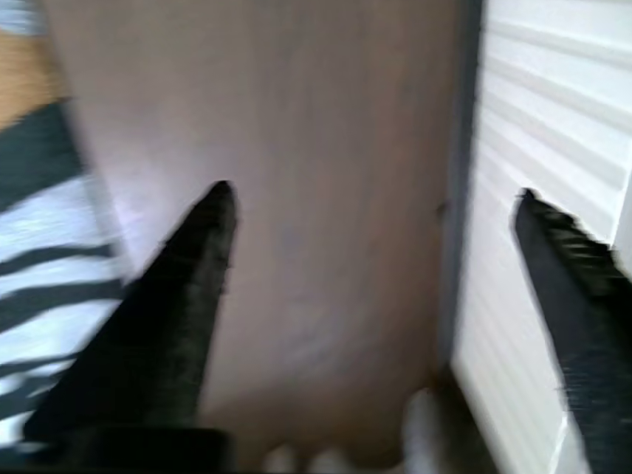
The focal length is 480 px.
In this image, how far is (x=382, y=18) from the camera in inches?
20.72

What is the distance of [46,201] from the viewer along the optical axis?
58.4 centimetres

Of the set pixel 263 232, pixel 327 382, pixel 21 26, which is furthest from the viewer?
pixel 327 382

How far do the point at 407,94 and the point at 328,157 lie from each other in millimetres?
122

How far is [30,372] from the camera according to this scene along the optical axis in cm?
68.6

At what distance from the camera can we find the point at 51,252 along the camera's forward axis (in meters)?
0.61

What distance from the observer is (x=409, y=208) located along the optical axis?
64.5 cm

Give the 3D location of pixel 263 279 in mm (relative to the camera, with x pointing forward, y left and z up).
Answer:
(677, 74, -60)

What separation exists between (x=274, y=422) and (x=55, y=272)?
1.374ft

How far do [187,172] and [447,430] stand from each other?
60.3 centimetres

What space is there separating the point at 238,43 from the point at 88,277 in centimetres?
36.0

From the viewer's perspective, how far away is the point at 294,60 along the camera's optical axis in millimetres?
541

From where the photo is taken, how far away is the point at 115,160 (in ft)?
1.88

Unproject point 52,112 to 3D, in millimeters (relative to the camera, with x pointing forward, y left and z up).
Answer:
(538, 294, 139)

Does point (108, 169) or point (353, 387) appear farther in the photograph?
point (353, 387)

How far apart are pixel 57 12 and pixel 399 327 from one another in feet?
1.97

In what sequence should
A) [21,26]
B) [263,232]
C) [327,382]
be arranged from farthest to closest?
[327,382], [263,232], [21,26]

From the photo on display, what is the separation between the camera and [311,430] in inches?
32.64

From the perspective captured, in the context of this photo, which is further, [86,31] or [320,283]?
[320,283]

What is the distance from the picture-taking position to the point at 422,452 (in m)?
0.76

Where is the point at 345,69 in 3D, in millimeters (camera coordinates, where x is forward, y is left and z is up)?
(549, -34, 196)

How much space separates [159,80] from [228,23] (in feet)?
0.33
